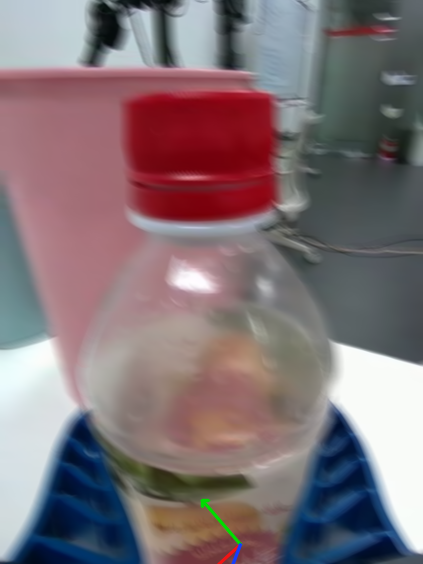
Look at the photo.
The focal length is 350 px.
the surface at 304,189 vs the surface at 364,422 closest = The surface at 364,422
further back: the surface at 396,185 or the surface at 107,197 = The surface at 396,185
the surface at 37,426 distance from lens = 0.25 m
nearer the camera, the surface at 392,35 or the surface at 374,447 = The surface at 374,447
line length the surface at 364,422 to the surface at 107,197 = 0.23 m
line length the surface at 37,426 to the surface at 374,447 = 0.24 m
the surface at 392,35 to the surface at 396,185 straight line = 2.56 m
